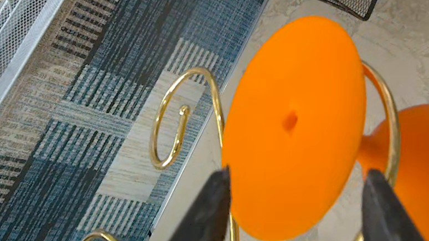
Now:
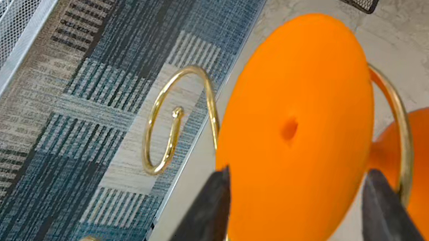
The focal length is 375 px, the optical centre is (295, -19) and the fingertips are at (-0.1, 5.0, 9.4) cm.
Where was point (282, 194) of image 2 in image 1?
[285, 177]
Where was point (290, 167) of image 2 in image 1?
[291, 155]
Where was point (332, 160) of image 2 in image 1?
[328, 151]
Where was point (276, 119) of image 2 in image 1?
[279, 111]
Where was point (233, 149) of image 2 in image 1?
[238, 143]
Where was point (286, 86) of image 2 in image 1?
[288, 81]
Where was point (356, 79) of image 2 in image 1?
[351, 76]
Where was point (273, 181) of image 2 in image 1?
[276, 169]
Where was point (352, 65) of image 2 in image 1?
[348, 63]
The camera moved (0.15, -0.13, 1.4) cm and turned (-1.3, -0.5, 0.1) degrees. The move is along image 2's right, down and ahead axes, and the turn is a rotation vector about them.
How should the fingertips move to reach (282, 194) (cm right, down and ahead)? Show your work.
Match in image 1: (285, 177)
Lens distortion: small
With the camera's turn undone = (285, 177) rotated by (1.3, 0.5, -0.1) degrees = (289, 166)
Shift in y = 166 − 194 = -28 px
Pixels from centre = 166 − (-19) = 185 px
Depth = (focal length × move down − pixels from centre × move ahead) ÷ shift = (375 × (-0.13) − 185 × 1.4) ÷ (-28) = (-48.75 − 259) ÷ (-28) = -307.75 ÷ (-28) = 11.0 cm
Right of the camera ≈ -0.4 cm
Down from the camera ≈ 5.9 cm
From the fingertips = (right, down, depth) − fingertips = (-0.4, 5.9, 11.0) − (-0.1, 5.0, 9.4) = (-0.3, 0.9, 1.6) cm
Between the fingers? maybe
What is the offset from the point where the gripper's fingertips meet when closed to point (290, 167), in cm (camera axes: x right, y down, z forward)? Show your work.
Match in image 1: (291, 155)
Lens distortion: small
With the camera's turn undone = (291, 155) rotated by (1.3, 0.5, -0.1) degrees = (295, 145)
Shift in y = 145 − 167 = -22 px
Pixels from centre = 145 − (-19) = 164 px
Depth = (focal length × move down − pixels from centre × move ahead) ÷ shift = (375 × (-0.13) − 164 × 1.4) ÷ (-22) = (-48.75 − 229.6) ÷ (-22) = -278.35 ÷ (-22) = 12.7 cm
Right of the camera ≈ -0.2 cm
Down from the camera ≈ 5.9 cm
From the fingertips = (right, down, depth) − fingertips = (-0.2, 5.9, 12.7) − (-0.1, 5.0, 9.4) = (-0.1, 0.9, 3.3) cm
Between the fingers? no
